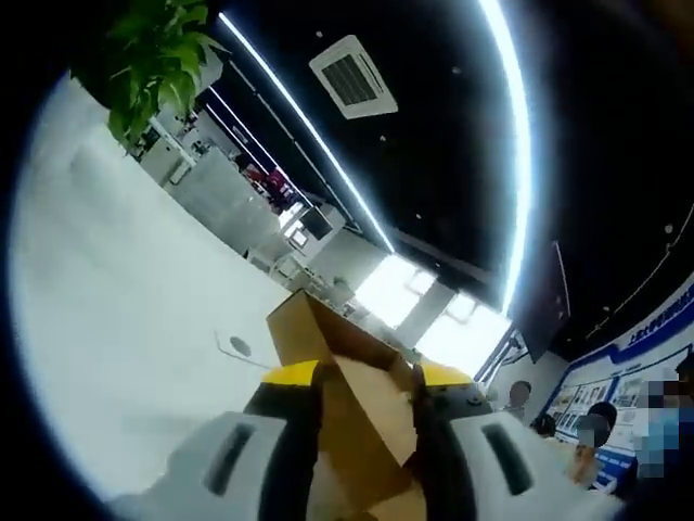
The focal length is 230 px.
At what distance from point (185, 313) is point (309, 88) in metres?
3.297

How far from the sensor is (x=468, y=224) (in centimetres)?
292.7

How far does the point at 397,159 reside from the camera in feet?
9.208

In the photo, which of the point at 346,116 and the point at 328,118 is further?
the point at 328,118

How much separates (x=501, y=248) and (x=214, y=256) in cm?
326.8

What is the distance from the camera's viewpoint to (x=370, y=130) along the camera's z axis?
2613 millimetres

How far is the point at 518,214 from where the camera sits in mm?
1821

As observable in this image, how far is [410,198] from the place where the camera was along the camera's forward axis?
11.234 ft

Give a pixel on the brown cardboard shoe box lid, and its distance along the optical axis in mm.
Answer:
(315,331), 141 mm

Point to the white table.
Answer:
(119,315)

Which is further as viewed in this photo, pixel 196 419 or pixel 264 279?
pixel 264 279

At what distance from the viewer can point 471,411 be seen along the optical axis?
6.2 centimetres

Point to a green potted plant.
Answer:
(152, 54)

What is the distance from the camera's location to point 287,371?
0.326 ft

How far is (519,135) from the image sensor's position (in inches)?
46.04

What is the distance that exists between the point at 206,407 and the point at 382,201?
421.6 cm

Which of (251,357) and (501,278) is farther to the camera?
(501,278)

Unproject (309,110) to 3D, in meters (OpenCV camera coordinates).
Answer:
(-0.817, -2.352, 2.868)

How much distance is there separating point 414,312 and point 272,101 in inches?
200.26

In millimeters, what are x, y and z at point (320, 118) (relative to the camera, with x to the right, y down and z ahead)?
(-649, -2215, 2957)
